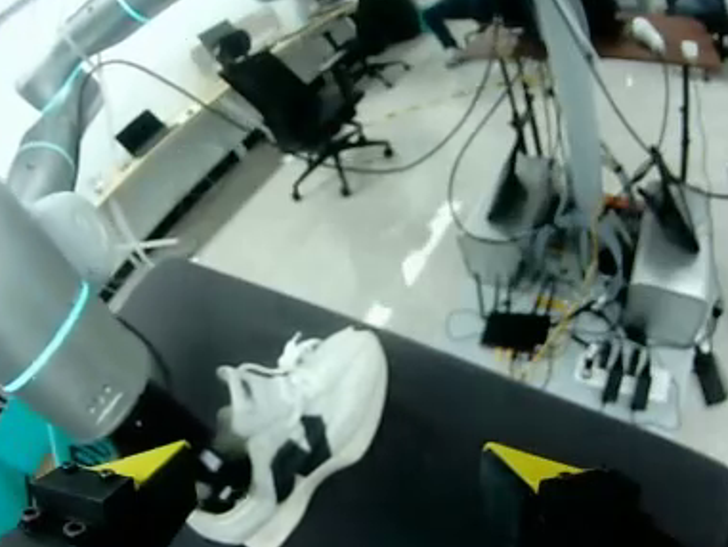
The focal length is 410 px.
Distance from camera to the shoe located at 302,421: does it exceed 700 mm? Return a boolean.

false

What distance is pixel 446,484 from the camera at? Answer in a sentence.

In this image, the depth of pixel 446,484 is roughly 344 mm.

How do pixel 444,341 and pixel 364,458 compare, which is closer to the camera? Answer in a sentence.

Between pixel 444,341 and pixel 364,458, the one more in the foreground is pixel 364,458.

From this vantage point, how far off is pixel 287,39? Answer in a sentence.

The camera sees pixel 287,39 at a depth of 2950 mm.

